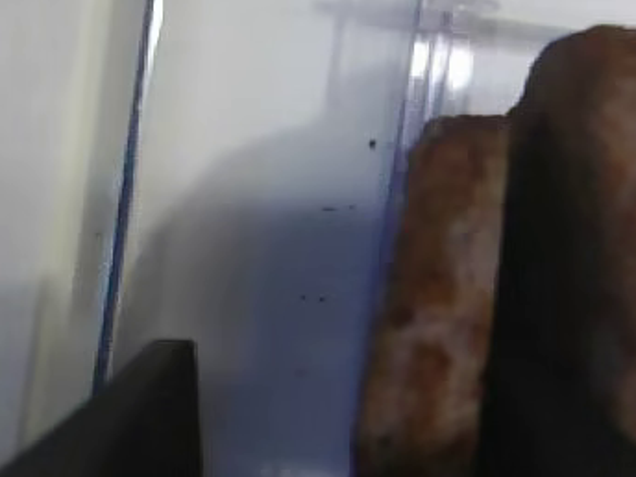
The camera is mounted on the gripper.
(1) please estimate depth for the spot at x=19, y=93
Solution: 19.7 cm
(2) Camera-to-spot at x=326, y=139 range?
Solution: 19.8 cm
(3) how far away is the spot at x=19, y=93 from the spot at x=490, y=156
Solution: 11.9 cm
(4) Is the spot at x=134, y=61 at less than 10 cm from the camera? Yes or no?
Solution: no
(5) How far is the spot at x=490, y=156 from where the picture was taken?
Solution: 11.9 cm
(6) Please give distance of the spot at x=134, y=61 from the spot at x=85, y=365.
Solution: 6.7 cm
